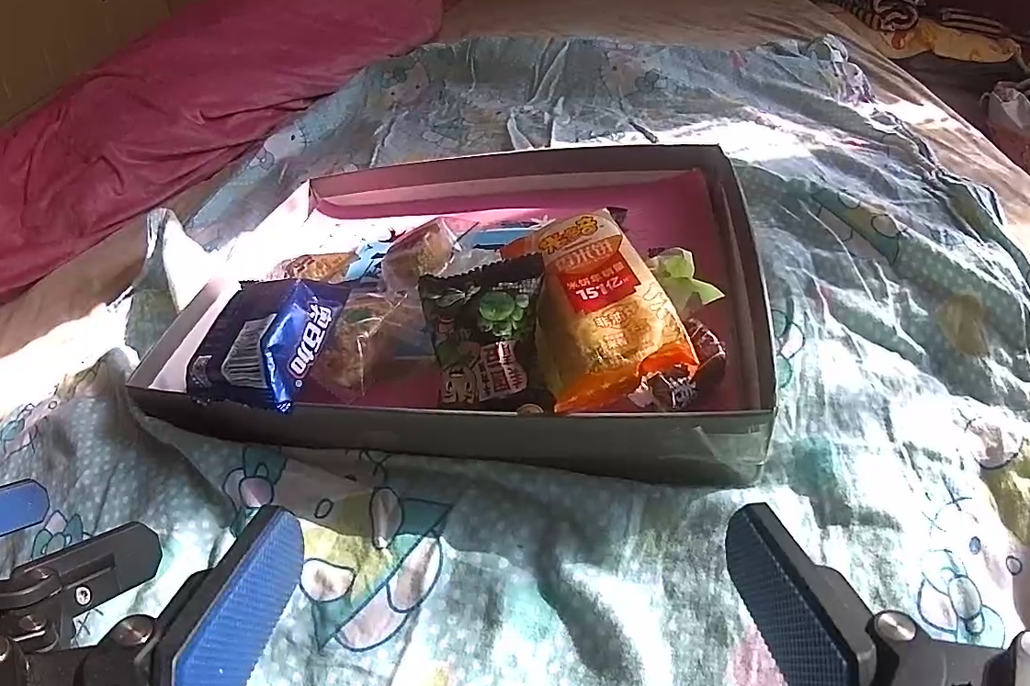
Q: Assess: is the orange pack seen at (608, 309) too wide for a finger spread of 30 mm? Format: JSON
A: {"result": true}
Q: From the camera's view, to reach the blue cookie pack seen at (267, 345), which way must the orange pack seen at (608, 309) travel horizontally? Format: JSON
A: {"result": "left"}
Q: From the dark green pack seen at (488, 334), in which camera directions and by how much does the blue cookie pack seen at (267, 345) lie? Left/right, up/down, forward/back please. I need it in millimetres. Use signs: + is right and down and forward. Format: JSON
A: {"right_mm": -87, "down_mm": 4, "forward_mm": -2}
